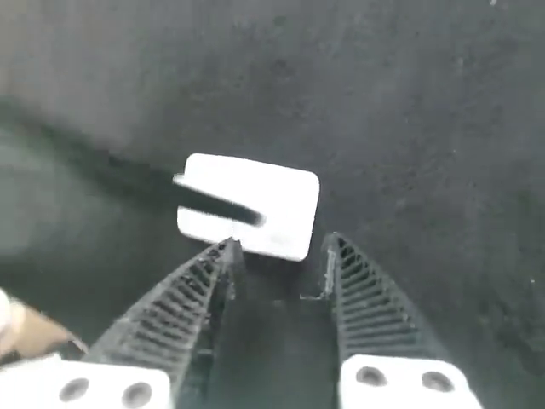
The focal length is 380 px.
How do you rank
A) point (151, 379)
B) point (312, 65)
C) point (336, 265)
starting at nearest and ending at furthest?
point (151, 379)
point (336, 265)
point (312, 65)

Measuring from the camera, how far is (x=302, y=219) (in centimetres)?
15.0

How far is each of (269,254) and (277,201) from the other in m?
0.02

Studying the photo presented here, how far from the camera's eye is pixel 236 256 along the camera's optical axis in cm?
13.3

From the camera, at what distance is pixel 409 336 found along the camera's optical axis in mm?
87

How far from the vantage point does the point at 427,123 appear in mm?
143

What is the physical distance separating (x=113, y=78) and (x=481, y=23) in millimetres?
140

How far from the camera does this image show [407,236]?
147 mm

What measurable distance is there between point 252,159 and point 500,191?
0.09 meters

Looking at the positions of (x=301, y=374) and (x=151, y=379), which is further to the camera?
(x=301, y=374)

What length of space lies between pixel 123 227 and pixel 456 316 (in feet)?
0.45

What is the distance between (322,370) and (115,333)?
9.4 centimetres

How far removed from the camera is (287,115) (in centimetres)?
14.7

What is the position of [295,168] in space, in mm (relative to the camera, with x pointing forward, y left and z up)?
(149, -6, 14)

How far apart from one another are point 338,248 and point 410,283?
4.5 centimetres

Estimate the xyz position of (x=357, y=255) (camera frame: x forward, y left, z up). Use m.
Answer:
(0.117, -0.023, -0.015)

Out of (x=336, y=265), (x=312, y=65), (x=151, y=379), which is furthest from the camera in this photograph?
(x=312, y=65)

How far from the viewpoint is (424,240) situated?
146 mm

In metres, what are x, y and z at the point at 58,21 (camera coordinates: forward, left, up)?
(0.151, 0.087, 0.072)

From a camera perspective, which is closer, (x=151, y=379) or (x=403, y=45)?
(x=151, y=379)

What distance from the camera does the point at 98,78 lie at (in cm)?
15.3

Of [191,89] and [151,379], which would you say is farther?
[191,89]

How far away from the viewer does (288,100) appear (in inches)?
5.76
